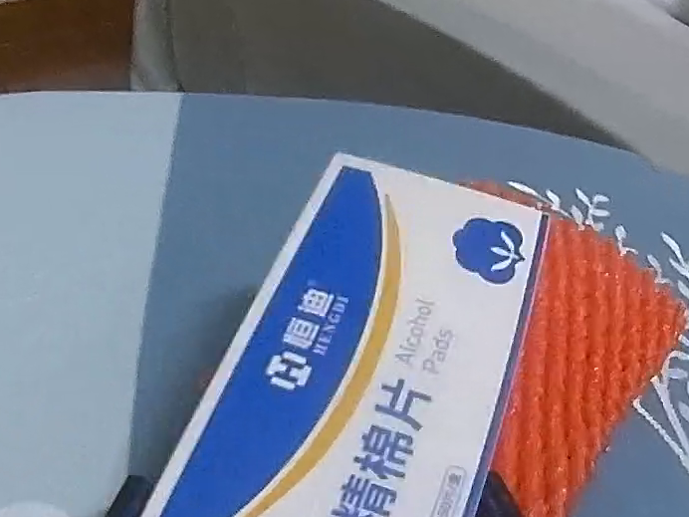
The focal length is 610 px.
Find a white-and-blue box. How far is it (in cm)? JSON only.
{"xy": [320, 484], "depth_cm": 10.5}
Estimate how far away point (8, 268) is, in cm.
19.3
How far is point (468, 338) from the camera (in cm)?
12.1
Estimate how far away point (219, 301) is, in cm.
19.5
